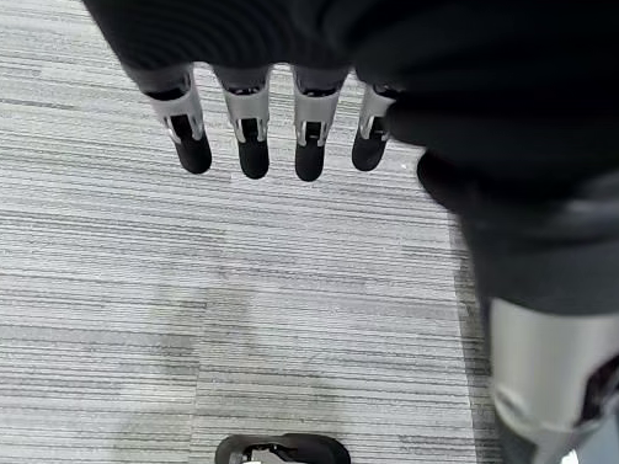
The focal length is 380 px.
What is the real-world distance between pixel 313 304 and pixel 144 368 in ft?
0.862

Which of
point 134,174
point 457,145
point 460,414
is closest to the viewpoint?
point 457,145

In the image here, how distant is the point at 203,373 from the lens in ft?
1.775

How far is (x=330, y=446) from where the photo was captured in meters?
0.515

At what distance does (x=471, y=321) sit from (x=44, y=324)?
0.654 meters

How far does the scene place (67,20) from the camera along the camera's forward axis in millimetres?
784

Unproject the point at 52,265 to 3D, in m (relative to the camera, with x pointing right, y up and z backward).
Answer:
(-0.387, -0.051, -0.575)

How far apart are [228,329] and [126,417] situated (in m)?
0.177

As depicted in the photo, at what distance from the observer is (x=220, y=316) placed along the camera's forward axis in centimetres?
57.7

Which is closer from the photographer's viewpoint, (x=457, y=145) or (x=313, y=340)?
(x=457, y=145)

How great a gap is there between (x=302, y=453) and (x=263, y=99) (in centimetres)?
49.6

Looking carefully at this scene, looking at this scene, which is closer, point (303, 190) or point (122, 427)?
point (122, 427)

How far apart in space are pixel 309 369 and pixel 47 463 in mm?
359

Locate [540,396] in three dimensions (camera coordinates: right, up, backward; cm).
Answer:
(6.3, -4.5, -10.3)

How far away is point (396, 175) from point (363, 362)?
354 mm

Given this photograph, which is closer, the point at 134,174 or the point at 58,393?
the point at 58,393

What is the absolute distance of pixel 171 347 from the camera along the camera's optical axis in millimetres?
549

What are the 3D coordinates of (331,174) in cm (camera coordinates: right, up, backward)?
(4.0, 10.6, -71.5)

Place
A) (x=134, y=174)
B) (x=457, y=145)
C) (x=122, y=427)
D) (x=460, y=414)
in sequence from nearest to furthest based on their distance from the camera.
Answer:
(x=457, y=145) → (x=122, y=427) → (x=460, y=414) → (x=134, y=174)

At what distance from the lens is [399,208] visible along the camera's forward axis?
27.77 inches

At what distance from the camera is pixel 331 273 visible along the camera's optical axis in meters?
0.632

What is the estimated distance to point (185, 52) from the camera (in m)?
0.066

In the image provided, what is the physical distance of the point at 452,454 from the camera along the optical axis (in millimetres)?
545
